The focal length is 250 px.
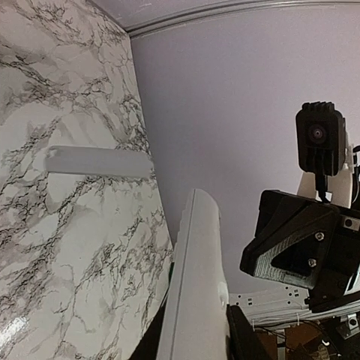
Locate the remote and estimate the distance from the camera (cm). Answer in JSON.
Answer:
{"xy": [196, 255], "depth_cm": 9.1}

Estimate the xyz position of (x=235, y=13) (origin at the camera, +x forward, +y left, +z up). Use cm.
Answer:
(61.3, -15.1, 48.1)

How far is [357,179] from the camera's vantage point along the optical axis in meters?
0.175

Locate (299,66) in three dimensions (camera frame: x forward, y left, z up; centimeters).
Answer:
(60.0, -32.6, 31.8)

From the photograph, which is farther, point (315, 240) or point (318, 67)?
point (318, 67)

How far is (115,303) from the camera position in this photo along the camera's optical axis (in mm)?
381

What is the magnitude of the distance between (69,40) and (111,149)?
21.8 cm

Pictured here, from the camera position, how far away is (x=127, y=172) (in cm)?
52.8

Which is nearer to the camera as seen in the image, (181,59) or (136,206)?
(136,206)

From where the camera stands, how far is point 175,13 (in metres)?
0.618

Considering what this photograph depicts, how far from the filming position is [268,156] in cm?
65.8

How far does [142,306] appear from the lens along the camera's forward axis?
0.469 m

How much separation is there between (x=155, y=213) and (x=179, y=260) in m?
0.562

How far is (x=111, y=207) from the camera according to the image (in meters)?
0.438

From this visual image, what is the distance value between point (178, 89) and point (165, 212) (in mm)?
356

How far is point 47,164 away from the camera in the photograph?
297 millimetres

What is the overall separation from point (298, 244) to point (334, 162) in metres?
0.066

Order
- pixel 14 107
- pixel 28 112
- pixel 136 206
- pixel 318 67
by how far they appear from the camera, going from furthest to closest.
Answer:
pixel 318 67
pixel 136 206
pixel 28 112
pixel 14 107
